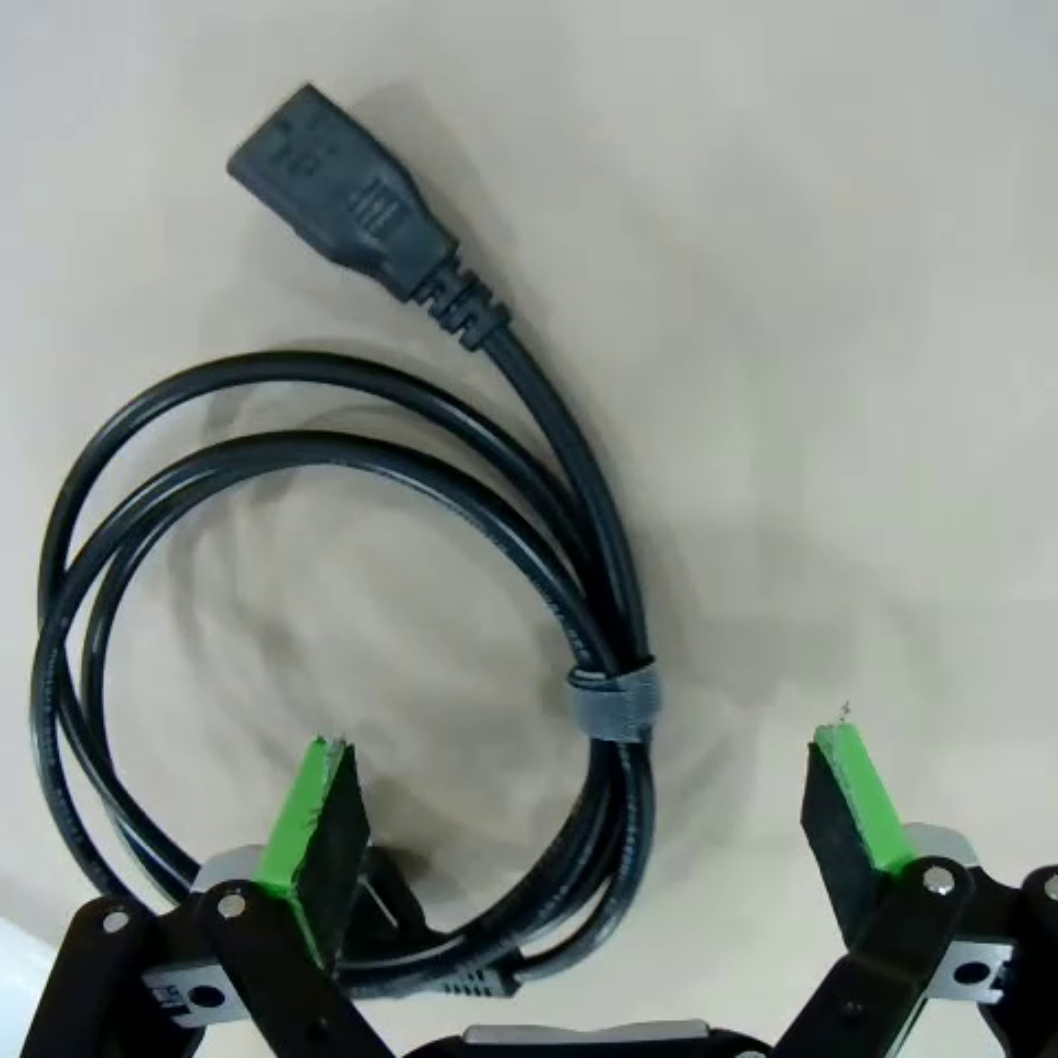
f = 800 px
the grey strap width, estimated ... 1.7 centimetres
